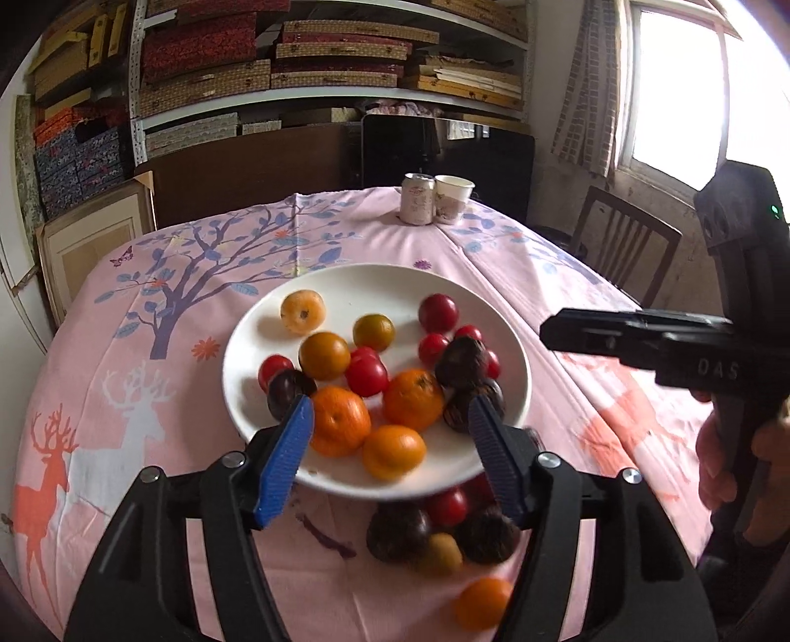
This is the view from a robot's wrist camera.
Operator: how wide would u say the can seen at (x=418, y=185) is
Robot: Around 5.9 cm across.
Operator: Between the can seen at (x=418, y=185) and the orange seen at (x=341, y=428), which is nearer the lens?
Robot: The orange is in front.
